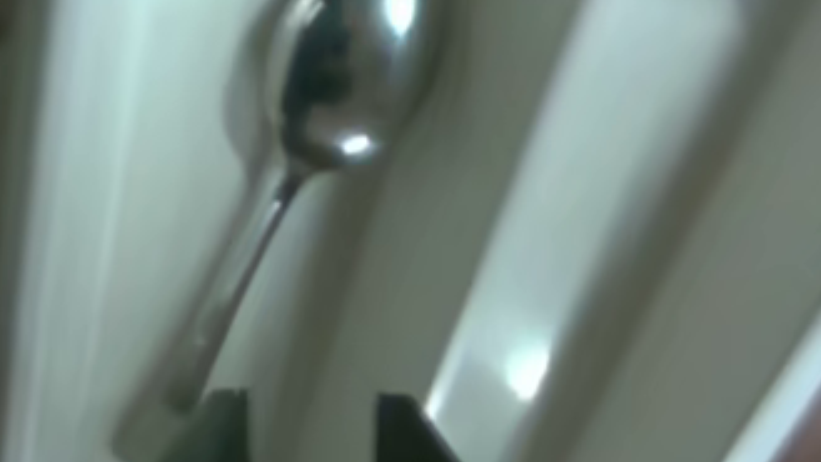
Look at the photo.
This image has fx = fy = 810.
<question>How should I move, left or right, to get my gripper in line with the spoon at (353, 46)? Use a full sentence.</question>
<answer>In the photo, the spoon at (353, 46) is found to the right of the gripper.</answer>
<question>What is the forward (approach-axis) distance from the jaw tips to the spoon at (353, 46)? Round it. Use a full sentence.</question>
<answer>The spoon at (353, 46) lies ahead of the gripper tips, along the gripper axis, by 5 in.</answer>
